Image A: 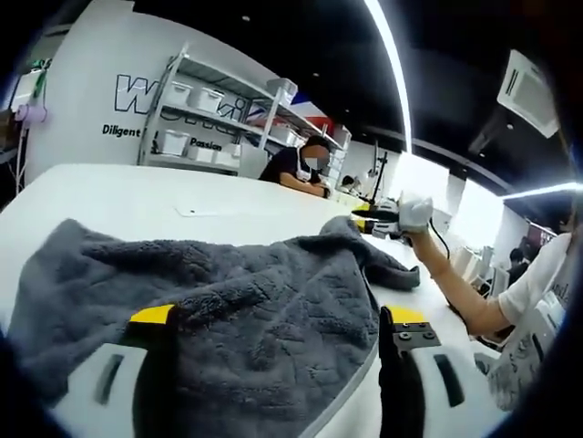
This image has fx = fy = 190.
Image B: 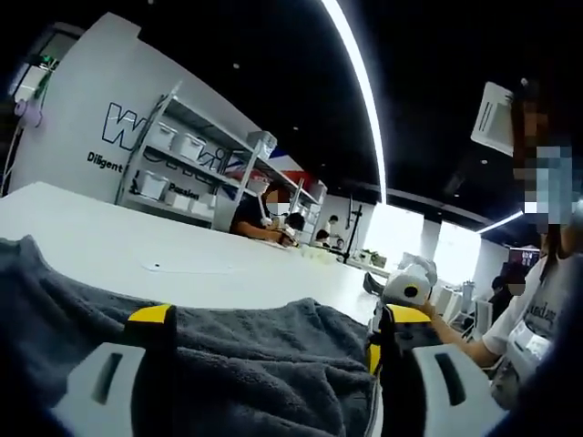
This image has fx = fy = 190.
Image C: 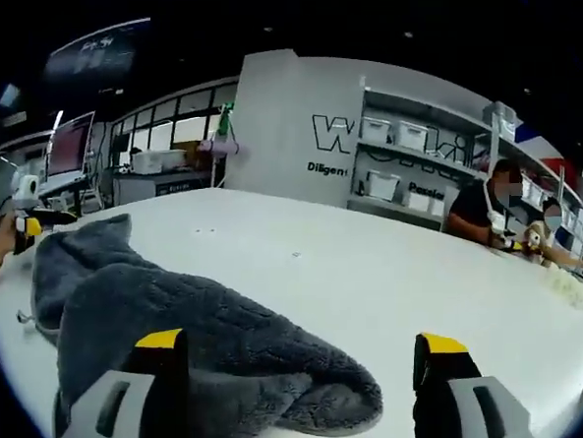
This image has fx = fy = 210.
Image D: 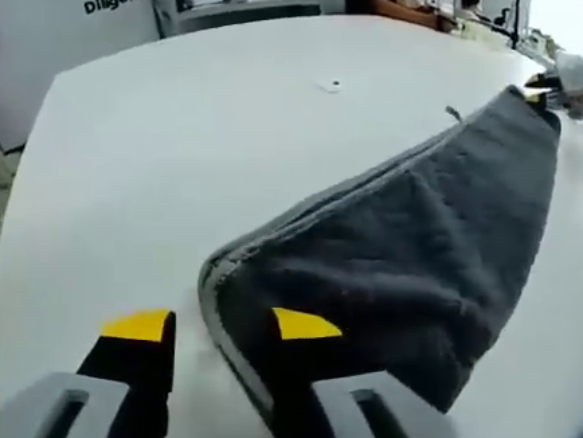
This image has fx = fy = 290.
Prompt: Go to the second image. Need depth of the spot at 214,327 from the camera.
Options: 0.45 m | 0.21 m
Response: 0.21 m

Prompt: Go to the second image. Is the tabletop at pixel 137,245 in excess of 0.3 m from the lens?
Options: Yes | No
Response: Yes

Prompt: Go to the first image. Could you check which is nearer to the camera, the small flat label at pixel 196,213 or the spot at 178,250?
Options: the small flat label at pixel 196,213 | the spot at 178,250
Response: the spot at 178,250

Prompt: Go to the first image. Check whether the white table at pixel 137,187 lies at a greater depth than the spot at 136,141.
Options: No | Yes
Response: No

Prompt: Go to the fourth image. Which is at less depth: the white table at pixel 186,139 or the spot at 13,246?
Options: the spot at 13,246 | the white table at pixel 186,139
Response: the spot at 13,246

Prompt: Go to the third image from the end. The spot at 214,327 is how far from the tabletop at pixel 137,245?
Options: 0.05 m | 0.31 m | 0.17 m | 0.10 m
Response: 0.31 m

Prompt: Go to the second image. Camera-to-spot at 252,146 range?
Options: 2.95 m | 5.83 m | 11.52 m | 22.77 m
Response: 2.95 m

